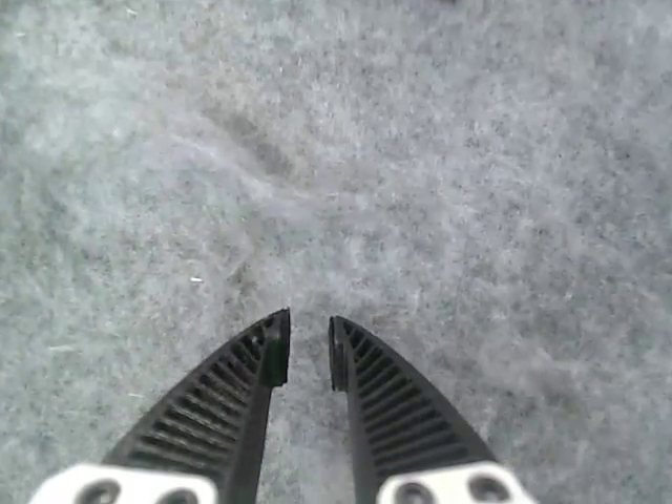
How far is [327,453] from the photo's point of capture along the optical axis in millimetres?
141

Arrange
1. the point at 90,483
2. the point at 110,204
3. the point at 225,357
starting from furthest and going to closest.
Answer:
1. the point at 110,204
2. the point at 225,357
3. the point at 90,483

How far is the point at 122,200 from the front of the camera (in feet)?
0.495

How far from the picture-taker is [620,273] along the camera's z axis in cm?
14.7

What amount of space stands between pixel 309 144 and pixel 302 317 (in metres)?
0.055

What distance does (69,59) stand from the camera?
156 mm

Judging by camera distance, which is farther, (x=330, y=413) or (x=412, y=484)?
(x=330, y=413)

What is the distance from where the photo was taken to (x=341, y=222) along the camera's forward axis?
0.149 metres

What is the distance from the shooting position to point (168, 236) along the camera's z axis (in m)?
0.149

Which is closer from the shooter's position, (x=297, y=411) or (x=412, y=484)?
(x=412, y=484)

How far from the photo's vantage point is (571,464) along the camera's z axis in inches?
5.50

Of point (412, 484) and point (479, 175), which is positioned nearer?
point (412, 484)

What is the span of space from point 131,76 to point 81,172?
3.6 centimetres

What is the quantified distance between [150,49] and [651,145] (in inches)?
6.52

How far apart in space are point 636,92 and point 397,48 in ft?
0.259

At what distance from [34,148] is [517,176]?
155 mm

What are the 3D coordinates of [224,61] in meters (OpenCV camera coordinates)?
(-0.040, -0.063, 0.156)

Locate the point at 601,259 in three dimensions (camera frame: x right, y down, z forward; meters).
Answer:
(0.079, 0.002, 0.147)

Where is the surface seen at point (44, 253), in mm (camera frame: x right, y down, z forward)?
(-94, 0, 149)

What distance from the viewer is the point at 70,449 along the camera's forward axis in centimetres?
14.3

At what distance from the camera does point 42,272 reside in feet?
0.486

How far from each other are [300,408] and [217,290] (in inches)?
1.74

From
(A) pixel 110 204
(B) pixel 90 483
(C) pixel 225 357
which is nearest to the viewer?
(B) pixel 90 483
